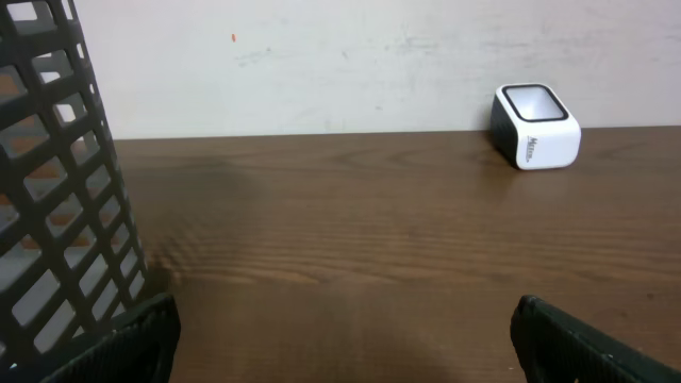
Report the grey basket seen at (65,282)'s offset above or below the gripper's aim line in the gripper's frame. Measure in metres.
0.050 m down.

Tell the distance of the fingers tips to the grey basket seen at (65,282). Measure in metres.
0.169 m.

